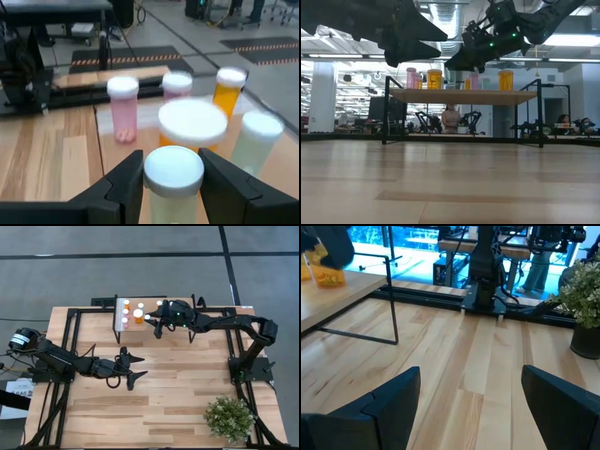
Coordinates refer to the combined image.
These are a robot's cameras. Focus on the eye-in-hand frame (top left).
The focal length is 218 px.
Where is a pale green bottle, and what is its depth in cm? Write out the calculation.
Location: (174, 171)
Endpoints: (149, 193), (196, 193)
Size in pixels = 196 - 149 = 47 px
True size ≈ 2.0 cm
Distance = focal length * true size / size in pixels = 218 * 2.0 / 47 = 9.3 cm
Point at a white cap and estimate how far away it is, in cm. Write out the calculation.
Location: (174, 194)
Endpoints: (144, 171), (203, 171)
Size in pixels = 203 - 144 = 59 px
True size ≈ 2.5 cm
Distance = focal length * true size / size in pixels = 218 * 2.5 / 59 = 9.2 cm
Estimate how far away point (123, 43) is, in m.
3.314
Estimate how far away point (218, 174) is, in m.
0.078
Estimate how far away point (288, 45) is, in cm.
348.4
